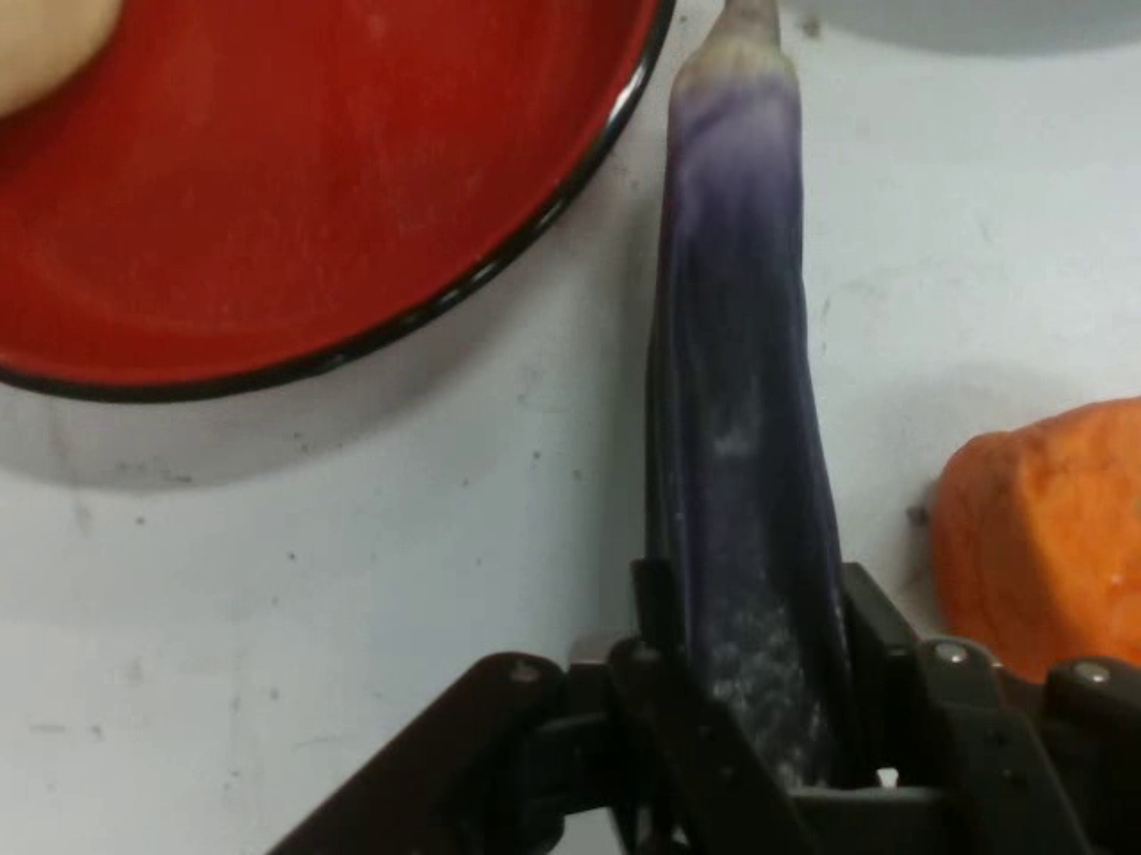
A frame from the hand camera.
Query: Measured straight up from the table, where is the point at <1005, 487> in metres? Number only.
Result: 0.049
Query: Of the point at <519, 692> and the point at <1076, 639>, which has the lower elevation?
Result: point at <1076, 639>
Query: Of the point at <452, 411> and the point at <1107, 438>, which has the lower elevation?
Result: point at <452, 411>
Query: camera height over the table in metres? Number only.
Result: 0.251
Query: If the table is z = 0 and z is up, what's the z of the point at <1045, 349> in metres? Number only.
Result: 0.000
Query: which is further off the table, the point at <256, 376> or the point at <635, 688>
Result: point at <635, 688>
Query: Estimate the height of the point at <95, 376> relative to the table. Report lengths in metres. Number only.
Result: 0.039
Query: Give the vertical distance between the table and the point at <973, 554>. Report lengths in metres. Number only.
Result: 0.031
